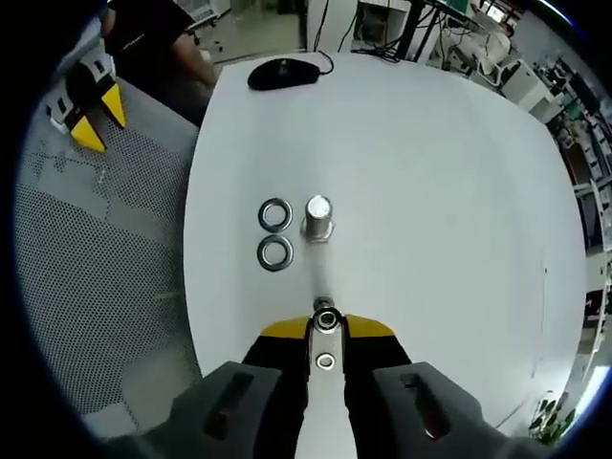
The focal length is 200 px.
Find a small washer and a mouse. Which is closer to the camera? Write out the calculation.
Small washer: at (273, 203), depth: about 20.6 cm
Mouse: at (285, 72), depth: about 23.2 cm
Comparison: 20.6 < 23.2
Closer: small washer
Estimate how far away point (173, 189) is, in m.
0.215
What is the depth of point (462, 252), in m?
0.199
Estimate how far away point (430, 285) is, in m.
0.190
